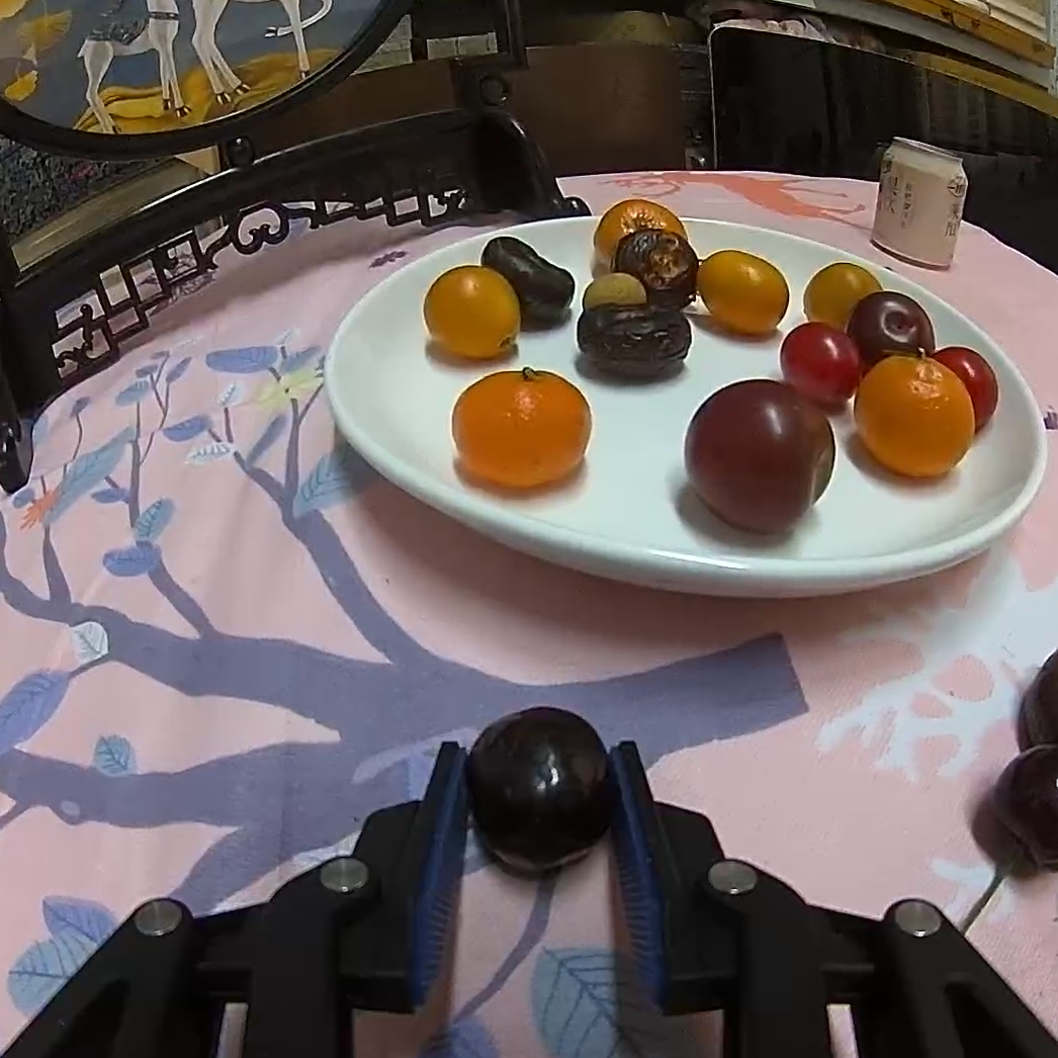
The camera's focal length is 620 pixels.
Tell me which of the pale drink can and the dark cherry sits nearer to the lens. The dark cherry
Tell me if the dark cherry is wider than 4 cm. No
